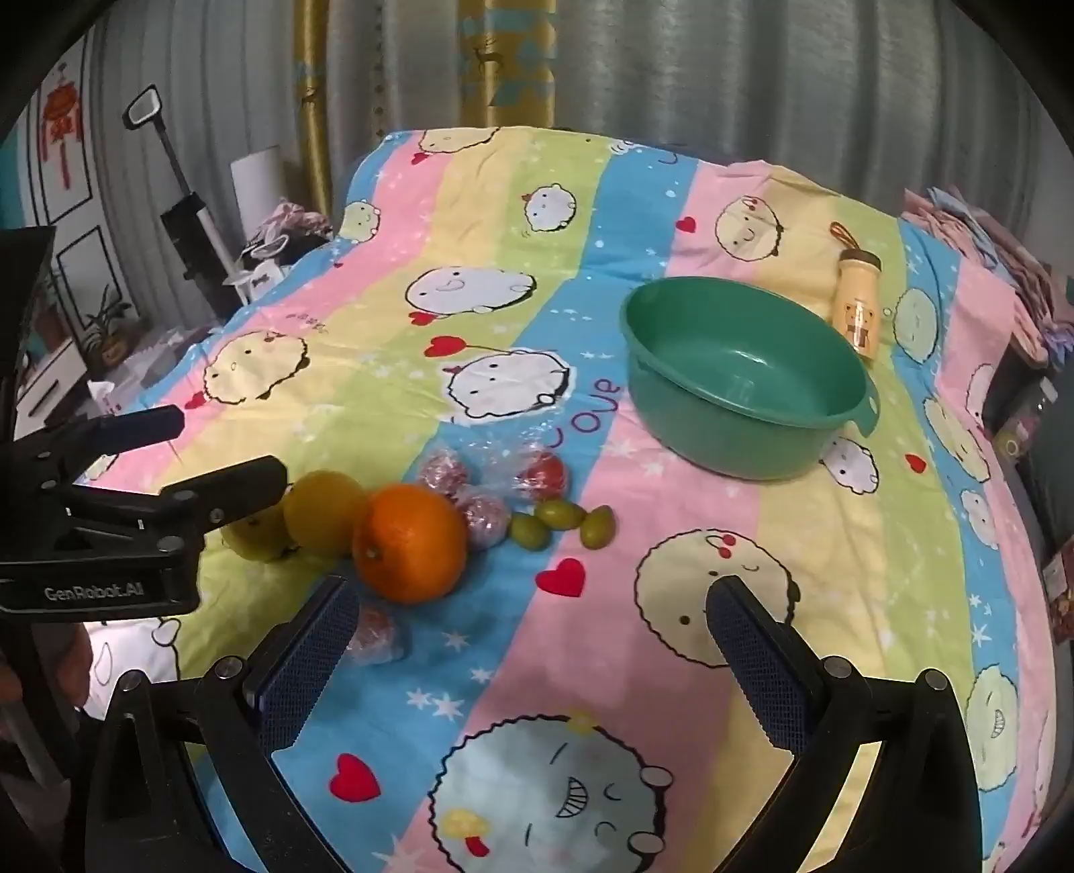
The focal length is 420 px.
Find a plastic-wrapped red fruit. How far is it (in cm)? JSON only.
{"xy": [546, 480], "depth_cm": 24.9}
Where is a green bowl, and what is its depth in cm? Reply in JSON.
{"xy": [744, 383], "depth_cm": 34.6}
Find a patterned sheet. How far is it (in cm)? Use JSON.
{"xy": [564, 720], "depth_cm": 16.8}
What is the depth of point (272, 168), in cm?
77.9
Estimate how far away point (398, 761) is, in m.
0.150
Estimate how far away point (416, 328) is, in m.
0.422
